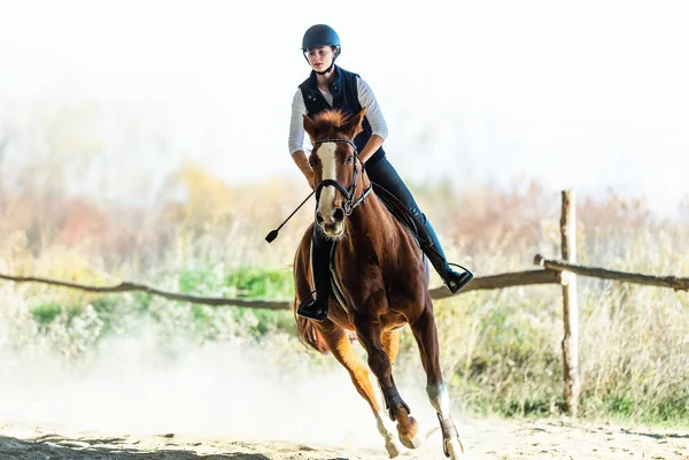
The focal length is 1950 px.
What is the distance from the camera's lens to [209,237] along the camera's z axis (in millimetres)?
26187

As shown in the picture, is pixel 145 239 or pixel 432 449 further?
pixel 145 239

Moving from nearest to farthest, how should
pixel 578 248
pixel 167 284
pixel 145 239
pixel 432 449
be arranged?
1. pixel 432 449
2. pixel 578 248
3. pixel 167 284
4. pixel 145 239

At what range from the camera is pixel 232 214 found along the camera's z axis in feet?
104

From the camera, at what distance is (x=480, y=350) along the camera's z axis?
18.7 metres

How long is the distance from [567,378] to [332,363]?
13.0 feet

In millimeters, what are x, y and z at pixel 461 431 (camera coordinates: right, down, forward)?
(884, 1529, 14820)

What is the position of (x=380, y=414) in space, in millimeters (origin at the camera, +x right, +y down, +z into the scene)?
(235, 1195, 12672)

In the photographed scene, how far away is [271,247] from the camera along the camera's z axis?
25297mm

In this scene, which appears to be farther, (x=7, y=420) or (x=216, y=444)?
(x=7, y=420)

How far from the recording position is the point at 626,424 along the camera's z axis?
49.8 ft

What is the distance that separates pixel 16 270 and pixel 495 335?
10618 mm

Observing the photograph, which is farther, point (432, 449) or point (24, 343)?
point (24, 343)

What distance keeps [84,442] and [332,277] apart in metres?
3.15

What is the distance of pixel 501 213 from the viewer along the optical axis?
3034 centimetres

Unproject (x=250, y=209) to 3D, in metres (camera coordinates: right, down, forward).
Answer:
(-1.52, -0.33, 31.75)

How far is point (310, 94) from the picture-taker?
11.5 meters

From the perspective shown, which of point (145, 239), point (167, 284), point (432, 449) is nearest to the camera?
point (432, 449)

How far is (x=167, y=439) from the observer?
14.2 metres

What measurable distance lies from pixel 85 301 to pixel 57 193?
12.2 meters

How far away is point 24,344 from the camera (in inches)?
927

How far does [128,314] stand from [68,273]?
11.2 feet

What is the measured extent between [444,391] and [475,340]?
7.63 metres
